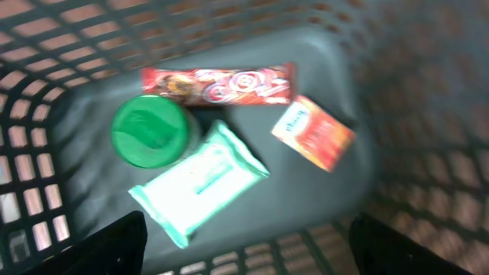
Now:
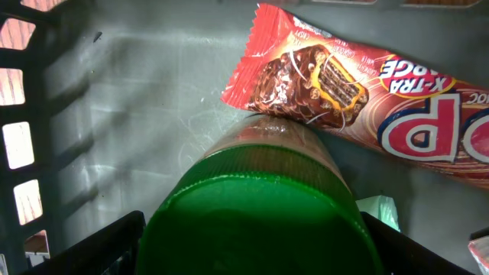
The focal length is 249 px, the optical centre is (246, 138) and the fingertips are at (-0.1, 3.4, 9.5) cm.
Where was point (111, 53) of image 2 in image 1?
[85, 111]
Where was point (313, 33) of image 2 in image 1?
[166, 71]
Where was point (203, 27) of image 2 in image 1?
[123, 85]
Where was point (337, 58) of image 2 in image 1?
[178, 76]
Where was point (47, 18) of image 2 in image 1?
[53, 103]
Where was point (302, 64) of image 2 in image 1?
[165, 83]
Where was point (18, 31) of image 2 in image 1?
[41, 112]
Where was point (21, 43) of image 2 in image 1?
[43, 117]
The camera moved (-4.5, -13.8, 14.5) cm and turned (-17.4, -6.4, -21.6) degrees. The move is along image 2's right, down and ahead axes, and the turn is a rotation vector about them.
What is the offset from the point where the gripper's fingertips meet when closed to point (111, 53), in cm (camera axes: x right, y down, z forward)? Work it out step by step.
Same point in image 1: (85, 111)
Lens distortion: small
With the camera's turn undone = (85, 111) rotated by (17.4, 6.4, 21.6) degrees = (142, -23)
Disparity in y = -23 - 53 = -76 px
Pixels from centre = -23 - 138 = -161 px
Depth = (focal length * move down - pixels from centre * move ahead) / disparity = (249 * (-13.8) - (-161) * 14.5) / (-76) = (-3436.2 - (-2334.5)) / (-76) = -1101.7 / (-76) = 14.5 cm
Right of the camera = (x - centre x) * depth / focal length = (111 - 246) * 14.5 / 249 = -7.9 cm
Down from the camera = (y - centre y) * depth / focal length = (53 - 138) * 14.5 / 249 = -4.9 cm
Offset = (right, down, depth) - fingertips = (-7.9, -4.9, 14.5) - (-0.1, 3.4, 9.5) = (-7.8, -8.3, 5.0) cm
Between the fingers? no
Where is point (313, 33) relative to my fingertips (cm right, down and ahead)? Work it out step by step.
Same point in image 1: (166, 71)
Lens distortion: small
With the camera's turn undone = (166, 71) rotated by (17.4, 6.4, 21.6) degrees = (234, -40)
Disparity in x = 234 - 313 = -79 px
Pixels from centre = 234 - 246 = -12 px
Depth = (focal length * move right - pixels from centre * move ahead) / disparity = (249 * (-4.5) - (-12) * 14.5) / (-79) = (-1120.5 - (-174)) / (-79) = -946.5 / (-79) = 12.0 cm
Right of the camera = (x - centre x) * depth / focal length = (313 - 246) * 12.0 / 249 = 3.2 cm
Down from the camera = (y - centre y) * depth / focal length = (33 - 138) * 12.0 / 249 = -5.1 cm
Offset = (right, down, depth) - fingertips = (3.2, -5.1, 12.0) - (-0.1, 3.4, 9.5) = (3.3, -8.5, 2.5) cm
Between the fingers? no
